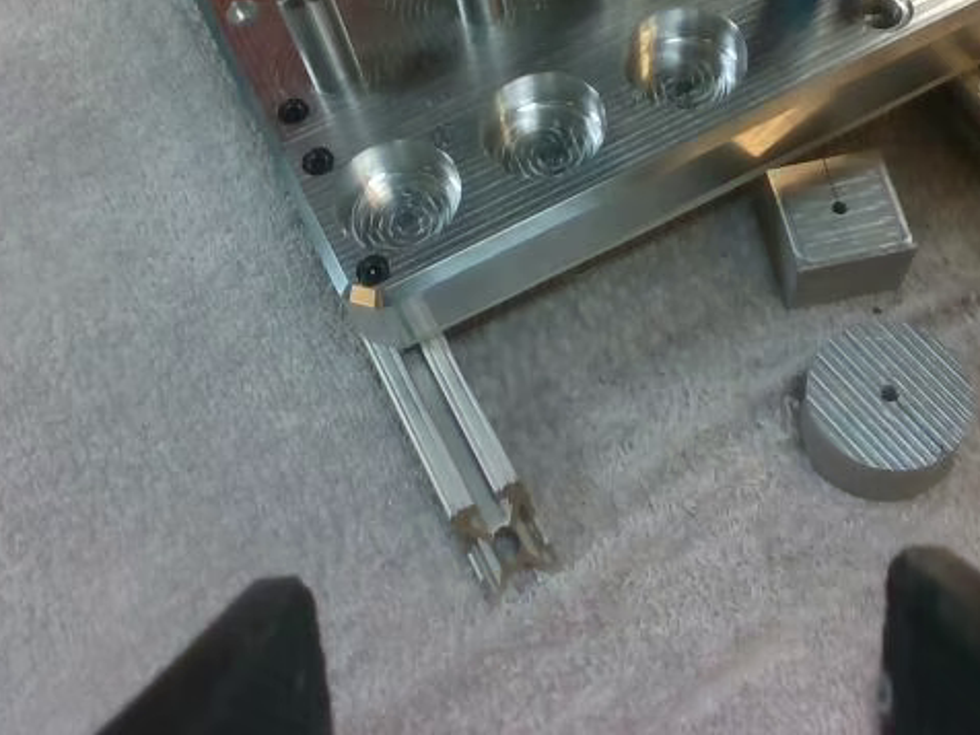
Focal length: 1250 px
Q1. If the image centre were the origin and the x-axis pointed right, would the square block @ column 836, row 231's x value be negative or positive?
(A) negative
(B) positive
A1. B

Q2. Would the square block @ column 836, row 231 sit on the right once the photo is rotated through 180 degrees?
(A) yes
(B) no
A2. B

